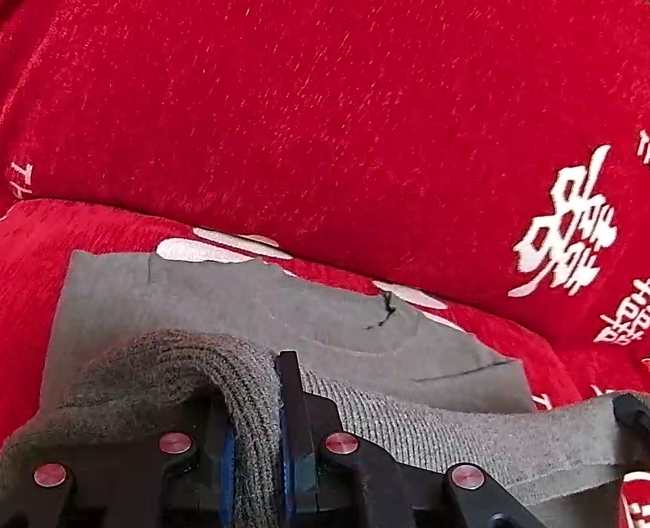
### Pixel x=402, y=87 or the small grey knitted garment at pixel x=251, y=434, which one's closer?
small grey knitted garment at pixel x=251, y=434

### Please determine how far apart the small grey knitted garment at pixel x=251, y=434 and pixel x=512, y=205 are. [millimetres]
374

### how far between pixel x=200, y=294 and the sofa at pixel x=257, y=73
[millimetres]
173

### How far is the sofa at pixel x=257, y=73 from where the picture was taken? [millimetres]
279

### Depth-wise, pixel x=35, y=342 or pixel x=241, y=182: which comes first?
pixel x=35, y=342

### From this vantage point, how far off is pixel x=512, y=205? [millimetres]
378

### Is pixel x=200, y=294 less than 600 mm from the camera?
Yes.

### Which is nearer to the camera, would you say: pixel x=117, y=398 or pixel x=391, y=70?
pixel x=117, y=398

